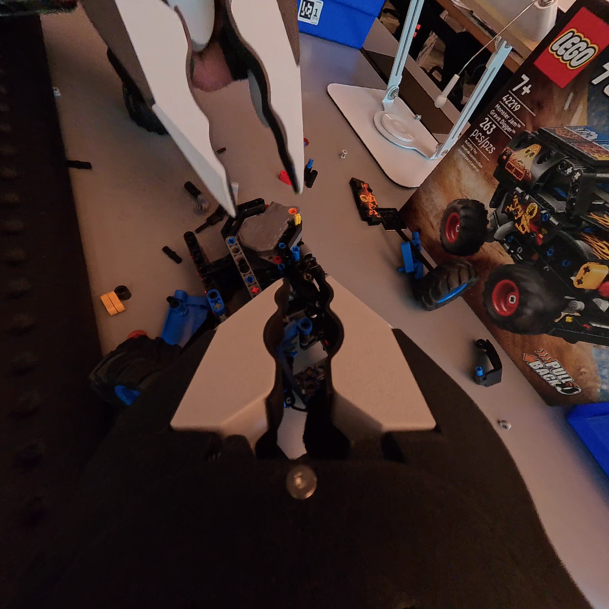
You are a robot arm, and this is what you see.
Straight-line distance, the yellow brick at 112,303 to the spot at pixel 418,381?
(1) 0.271 m (2) 0.127 m (3) 0.185 m
(3)
How far off is the spot at pixel 23,267 from the grey table at 329,230?
(1) 0.333 m (2) 0.230 m
(2)
what is distance of the blue panel at 184,313 to the camera
(1) 0.489 m (2) 0.175 m (3) 0.292 m
(2)
